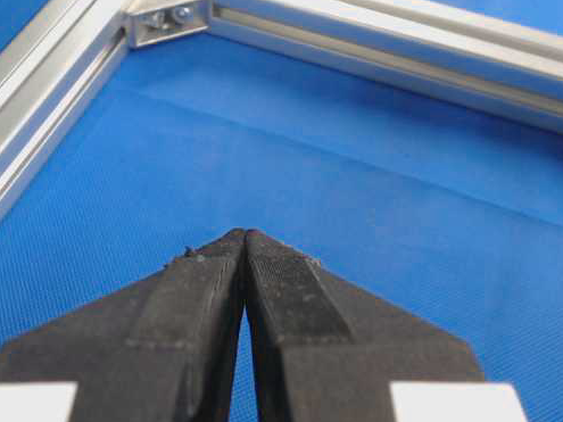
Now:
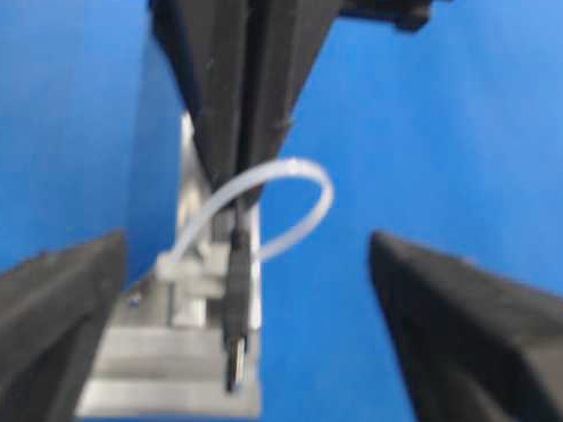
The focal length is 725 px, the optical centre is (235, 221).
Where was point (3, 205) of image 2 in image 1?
out of view
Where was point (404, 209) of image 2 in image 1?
out of view
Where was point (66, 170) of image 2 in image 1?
out of view
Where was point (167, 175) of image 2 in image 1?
out of view
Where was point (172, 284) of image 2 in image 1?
out of view
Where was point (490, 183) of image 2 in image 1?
out of view
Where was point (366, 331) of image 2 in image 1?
out of view
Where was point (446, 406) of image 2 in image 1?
on the gripper
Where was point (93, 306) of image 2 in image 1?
on the gripper
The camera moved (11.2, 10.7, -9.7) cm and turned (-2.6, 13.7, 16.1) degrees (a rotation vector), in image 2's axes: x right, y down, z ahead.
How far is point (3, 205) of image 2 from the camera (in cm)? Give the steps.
In image 1: out of view, so can't triangulate
Estimated depth ≈ 29.3 cm
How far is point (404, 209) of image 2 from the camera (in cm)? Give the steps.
In image 1: out of view, so can't triangulate
Estimated depth ≈ 30.6 cm
